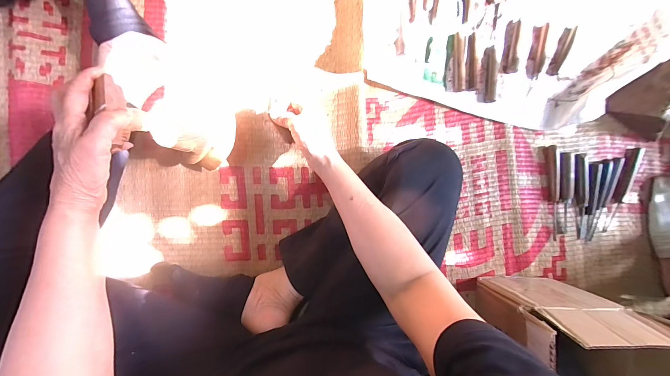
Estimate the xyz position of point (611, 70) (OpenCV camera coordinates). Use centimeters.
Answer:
(50.3, -21.3, 52.2)

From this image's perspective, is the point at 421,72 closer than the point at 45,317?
No

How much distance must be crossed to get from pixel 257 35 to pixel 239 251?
1.275 feet

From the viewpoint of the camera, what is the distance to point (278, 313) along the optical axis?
17.75 inches

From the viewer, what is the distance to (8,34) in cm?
44.8

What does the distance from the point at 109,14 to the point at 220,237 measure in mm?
369

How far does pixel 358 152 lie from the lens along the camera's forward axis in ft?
1.701

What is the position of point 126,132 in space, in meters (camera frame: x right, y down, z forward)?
(-0.236, -0.063, 0.326)

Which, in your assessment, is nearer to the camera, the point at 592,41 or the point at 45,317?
the point at 45,317

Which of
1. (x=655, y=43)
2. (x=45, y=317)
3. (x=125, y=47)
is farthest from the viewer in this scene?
(x=655, y=43)

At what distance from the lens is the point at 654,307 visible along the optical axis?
57.9 centimetres

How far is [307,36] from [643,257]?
0.799 m

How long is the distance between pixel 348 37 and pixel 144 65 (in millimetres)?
338

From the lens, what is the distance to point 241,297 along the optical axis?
47.1 centimetres

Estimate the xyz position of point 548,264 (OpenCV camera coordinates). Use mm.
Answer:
(421, 150, 566)

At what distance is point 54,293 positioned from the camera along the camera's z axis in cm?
26.8

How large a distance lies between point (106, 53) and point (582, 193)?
849 mm

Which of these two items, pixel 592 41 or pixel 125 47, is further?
pixel 592 41

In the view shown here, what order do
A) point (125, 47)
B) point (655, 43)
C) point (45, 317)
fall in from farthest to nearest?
1. point (655, 43)
2. point (125, 47)
3. point (45, 317)

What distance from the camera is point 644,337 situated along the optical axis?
1.131ft

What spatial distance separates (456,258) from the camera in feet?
1.814

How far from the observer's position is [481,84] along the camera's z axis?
1.759ft

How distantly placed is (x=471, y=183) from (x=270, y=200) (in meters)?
0.380
